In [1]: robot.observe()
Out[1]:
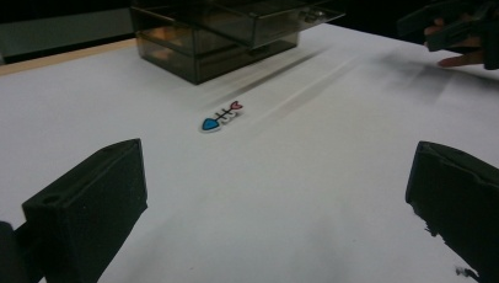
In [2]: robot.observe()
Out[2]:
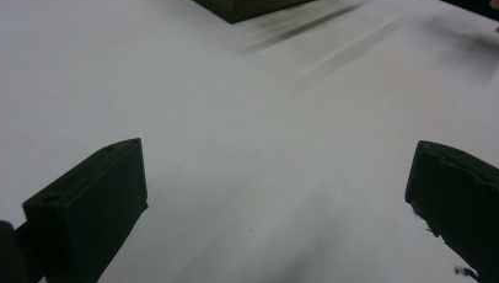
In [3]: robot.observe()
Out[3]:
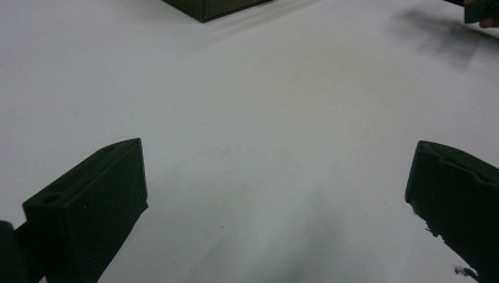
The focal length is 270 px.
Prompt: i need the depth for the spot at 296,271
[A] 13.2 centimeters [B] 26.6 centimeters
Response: [A] 13.2 centimeters

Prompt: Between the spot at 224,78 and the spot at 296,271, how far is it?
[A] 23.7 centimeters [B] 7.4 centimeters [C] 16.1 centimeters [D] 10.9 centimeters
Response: [C] 16.1 centimeters

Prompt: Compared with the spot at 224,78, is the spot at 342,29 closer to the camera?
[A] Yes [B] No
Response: [B] No

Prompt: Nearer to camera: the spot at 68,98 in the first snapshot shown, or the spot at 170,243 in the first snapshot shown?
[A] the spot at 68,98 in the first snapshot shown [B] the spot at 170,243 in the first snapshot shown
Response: [B] the spot at 170,243 in the first snapshot shown

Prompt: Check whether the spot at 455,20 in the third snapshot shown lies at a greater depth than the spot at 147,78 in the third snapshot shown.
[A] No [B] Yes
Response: [B] Yes

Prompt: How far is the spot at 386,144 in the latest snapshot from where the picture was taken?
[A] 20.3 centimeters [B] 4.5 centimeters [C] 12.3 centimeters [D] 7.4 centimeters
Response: [A] 20.3 centimeters

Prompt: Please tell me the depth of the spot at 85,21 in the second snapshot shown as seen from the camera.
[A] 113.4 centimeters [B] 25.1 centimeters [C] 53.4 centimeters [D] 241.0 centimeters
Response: [B] 25.1 centimeters

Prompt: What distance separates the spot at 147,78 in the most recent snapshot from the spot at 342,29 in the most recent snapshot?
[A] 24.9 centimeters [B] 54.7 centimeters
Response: [A] 24.9 centimeters

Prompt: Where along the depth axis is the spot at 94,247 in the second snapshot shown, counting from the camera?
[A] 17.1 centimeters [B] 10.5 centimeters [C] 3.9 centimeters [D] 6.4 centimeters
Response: [D] 6.4 centimeters

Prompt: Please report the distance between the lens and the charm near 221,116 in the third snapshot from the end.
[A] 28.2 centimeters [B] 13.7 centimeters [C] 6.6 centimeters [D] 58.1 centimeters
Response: [A] 28.2 centimeters

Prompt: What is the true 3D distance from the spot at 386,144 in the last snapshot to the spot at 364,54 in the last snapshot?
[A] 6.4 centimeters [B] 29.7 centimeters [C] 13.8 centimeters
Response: [C] 13.8 centimeters

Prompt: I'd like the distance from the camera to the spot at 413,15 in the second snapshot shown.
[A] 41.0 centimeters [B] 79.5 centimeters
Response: [A] 41.0 centimeters

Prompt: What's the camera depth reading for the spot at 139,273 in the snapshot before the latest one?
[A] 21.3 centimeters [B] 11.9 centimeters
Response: [B] 11.9 centimeters

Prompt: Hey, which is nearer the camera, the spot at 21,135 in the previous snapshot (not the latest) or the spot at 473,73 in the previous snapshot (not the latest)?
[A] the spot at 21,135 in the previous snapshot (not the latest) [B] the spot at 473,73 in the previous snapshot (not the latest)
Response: [A] the spot at 21,135 in the previous snapshot (not the latest)

